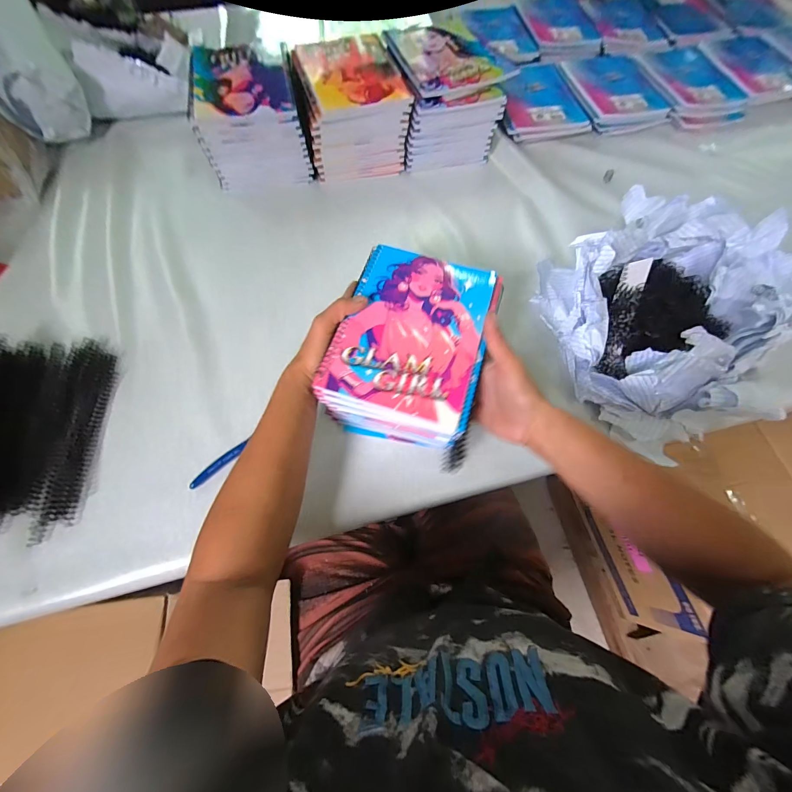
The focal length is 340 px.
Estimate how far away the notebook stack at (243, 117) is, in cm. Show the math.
Endpoints: (250, 45), (250, 189)
Real size ~ 24.5 cm
Size in pixels = 189 - 45 = 144 px
Depth = focal length * real size / size in pixels = 340 * 24.5 / 144 = 57.8 cm
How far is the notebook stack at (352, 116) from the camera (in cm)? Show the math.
Endpoints: (352, 36), (352, 179)
Real size ~ 25.2 cm
Size in pixels = 179 - 36 = 143 px
Depth = focal length * real size / size in pixels = 340 * 25.2 / 143 = 59.9 cm
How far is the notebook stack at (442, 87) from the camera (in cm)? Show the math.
Endpoints: (453, 21), (453, 167)
Real size ~ 26.6 cm
Size in pixels = 167 - 21 = 146 px
Depth = focal length * real size / size in pixels = 340 * 26.6 / 146 = 61.9 cm
